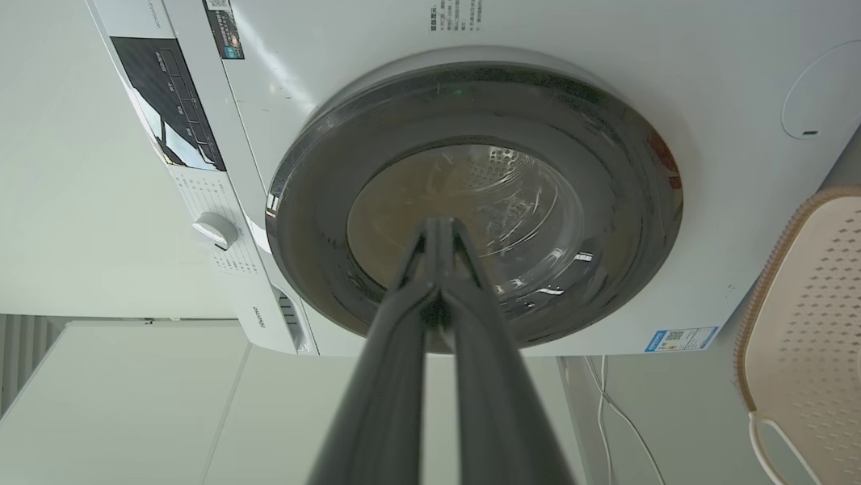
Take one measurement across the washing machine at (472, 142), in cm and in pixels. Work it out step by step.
Actual span ≈ 81.4 cm
Edges: (153, 148), (850, 137)
Span in the image = √((850 − 153)² + (148 − 137)²) = 697 px
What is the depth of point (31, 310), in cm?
155.4
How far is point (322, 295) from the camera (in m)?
0.545
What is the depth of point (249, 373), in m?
1.416
